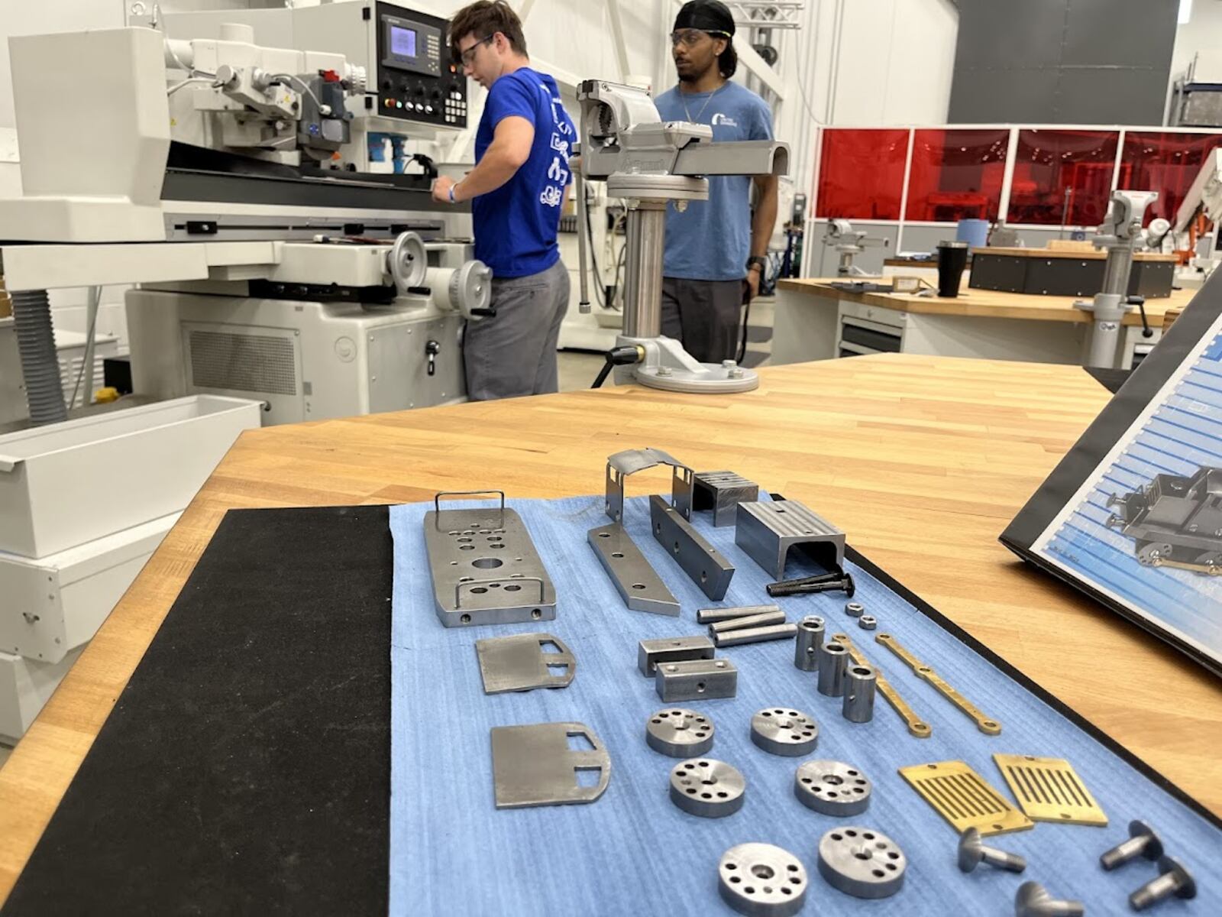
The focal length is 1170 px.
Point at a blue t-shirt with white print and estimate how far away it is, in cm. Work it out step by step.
Position in the image: (529, 187)
Opposite edges: (515, 275), (531, 70)
Size in the image = √((531 − 515)² + (275 − 70)²) = 206 px
Physical size ≈ 62.1 cm
Distance = focal length × physical size ÷ size in the image = 1170 × 62.1 ÷ 206 = 352.7 cm
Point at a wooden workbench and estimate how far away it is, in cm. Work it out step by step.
Position in the image: (948, 322)
Opposite edges: (776, 318), (1183, 307)
Size in the image = √((1183 − 776)² + (318 − 307)²) = 407 px
Physical size ≈ 143.2 cm
Distance = focal length × physical size ÷ size in the image = 1170 × 143.2 ÷ 407 = 411.7 cm
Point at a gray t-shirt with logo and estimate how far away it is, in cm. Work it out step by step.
Position in the image: (727, 195)
Opposite edges: (706, 278), (727, 82)
Size in the image = √((727 − 706)² + (278 − 82)²) = 197 px
Physical size ≈ 63.3 cm
Distance = focal length × physical size ÷ size in the image = 1170 × 63.3 ÷ 197 = 375.9 cm
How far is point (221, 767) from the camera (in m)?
1.16
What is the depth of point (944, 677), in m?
1.28
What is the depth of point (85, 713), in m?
1.22
